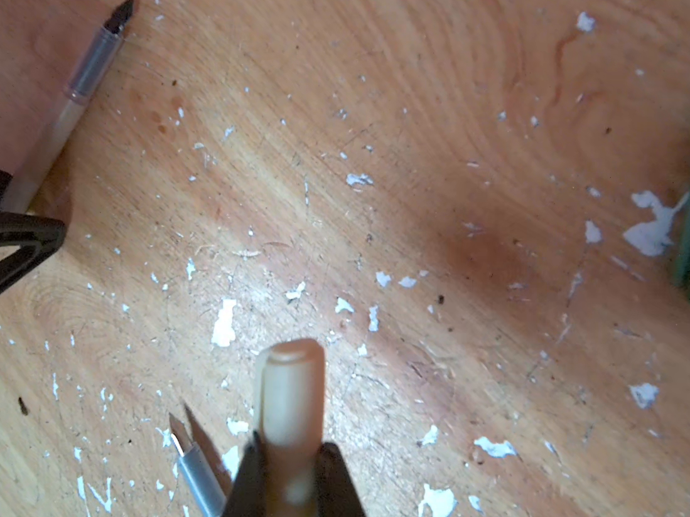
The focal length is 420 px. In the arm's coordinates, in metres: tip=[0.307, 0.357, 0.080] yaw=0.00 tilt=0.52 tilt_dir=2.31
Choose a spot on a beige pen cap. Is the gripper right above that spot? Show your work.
Beige pen cap: pixel (291, 369)
Going straight down, the gripper lands at: (287, 465)
Gap right in the picture ≈ 0.004 m
Gap up in the picture ≈ 0.025 m
Picture right, in the arm's axes = (cos(yaw), sin(yaw)) = (cos(0.00), sin(0.00)) = (1.000, 0.000)
Picture up, in the arm's axes = (-sin(yaw), cos(yaw)) = (0.000, 1.000)
Move = gap right × picture right + gap up × picture up = 0.004 × (1.000, 0.000) + 0.025 × (0.000, 1.000) = (0.004, 0.025) m
New position = tip + move = (0.307, 0.357) + (0.004, 0.025) = (0.311, 0.382) m
Distance to move = √(0.004² + 0.025²) = 0.025 m
Lined up (within 0.02 m)? 0.025 ≥ 0.02, so no
